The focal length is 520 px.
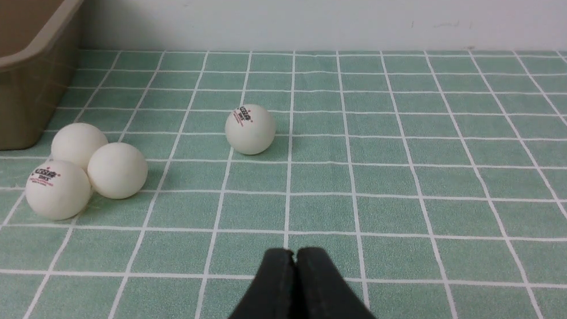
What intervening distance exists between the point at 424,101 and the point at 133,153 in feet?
0.906

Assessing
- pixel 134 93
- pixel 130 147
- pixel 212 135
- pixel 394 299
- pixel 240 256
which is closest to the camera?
pixel 394 299

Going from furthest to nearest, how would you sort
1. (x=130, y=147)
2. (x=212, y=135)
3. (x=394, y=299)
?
(x=212, y=135) > (x=130, y=147) > (x=394, y=299)

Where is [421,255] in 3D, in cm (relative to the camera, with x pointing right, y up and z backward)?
(8.8, -6.1, -33.3)

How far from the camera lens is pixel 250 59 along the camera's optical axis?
574 mm

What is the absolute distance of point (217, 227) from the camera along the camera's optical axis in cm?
35.3

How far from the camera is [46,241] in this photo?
0.343 metres

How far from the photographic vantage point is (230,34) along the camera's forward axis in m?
0.582

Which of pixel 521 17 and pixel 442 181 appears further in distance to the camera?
pixel 521 17

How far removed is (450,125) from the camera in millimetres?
460

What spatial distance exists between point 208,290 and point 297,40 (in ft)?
1.159

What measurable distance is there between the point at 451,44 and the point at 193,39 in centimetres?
29.1

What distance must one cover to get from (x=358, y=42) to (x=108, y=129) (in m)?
0.292

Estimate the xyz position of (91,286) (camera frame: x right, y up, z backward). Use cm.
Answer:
(-11.5, -7.6, -31.2)

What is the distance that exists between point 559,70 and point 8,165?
1.752 feet

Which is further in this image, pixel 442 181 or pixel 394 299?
pixel 442 181

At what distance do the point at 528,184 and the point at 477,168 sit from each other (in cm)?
3.7

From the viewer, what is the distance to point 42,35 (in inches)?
15.51

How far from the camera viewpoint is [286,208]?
37.0 cm

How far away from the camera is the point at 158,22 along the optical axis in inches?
22.61

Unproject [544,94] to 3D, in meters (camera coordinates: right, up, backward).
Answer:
(0.253, 0.063, -0.508)

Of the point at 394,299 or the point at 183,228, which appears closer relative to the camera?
the point at 394,299

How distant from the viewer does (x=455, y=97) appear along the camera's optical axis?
504mm
